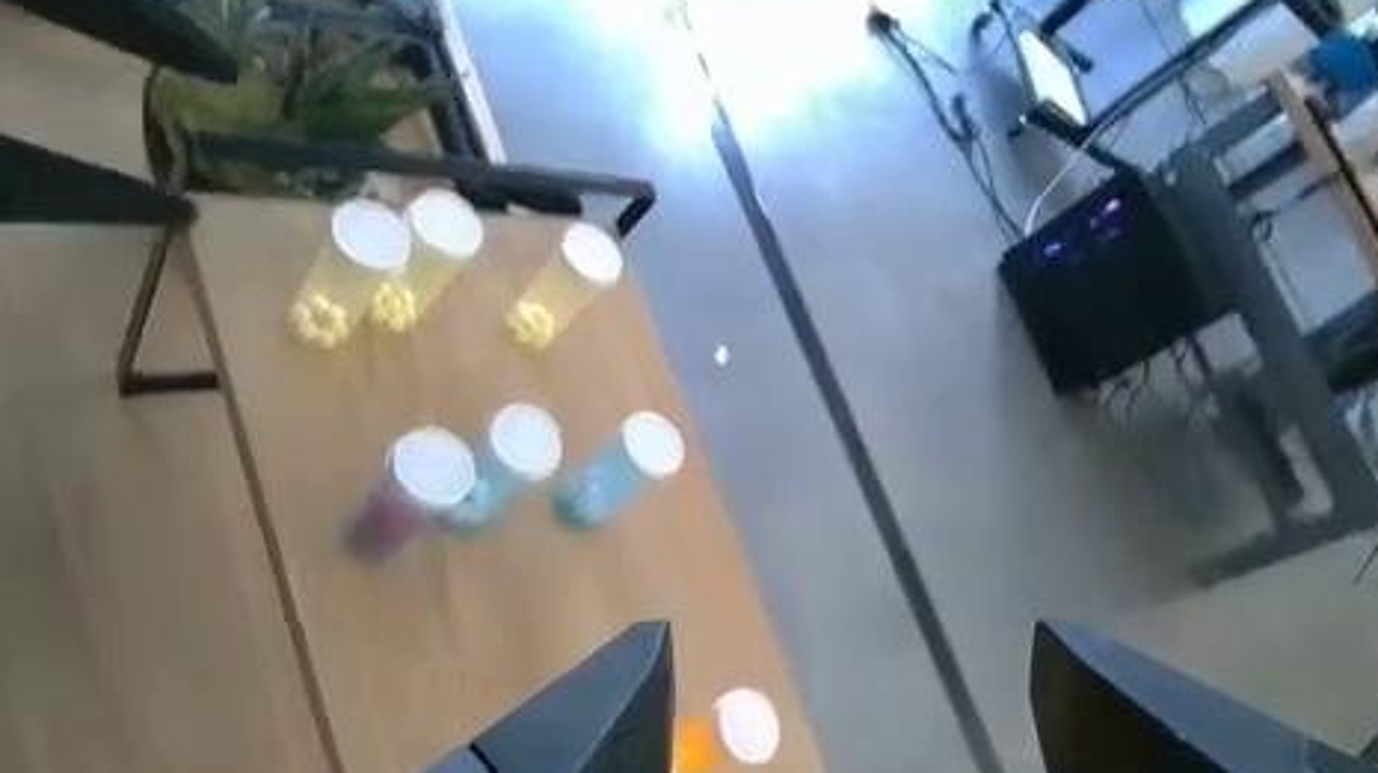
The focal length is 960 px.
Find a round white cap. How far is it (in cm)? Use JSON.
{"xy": [365, 226], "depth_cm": 31.7}
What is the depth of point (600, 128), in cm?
200.8
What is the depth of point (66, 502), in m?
0.41
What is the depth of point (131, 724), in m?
0.40
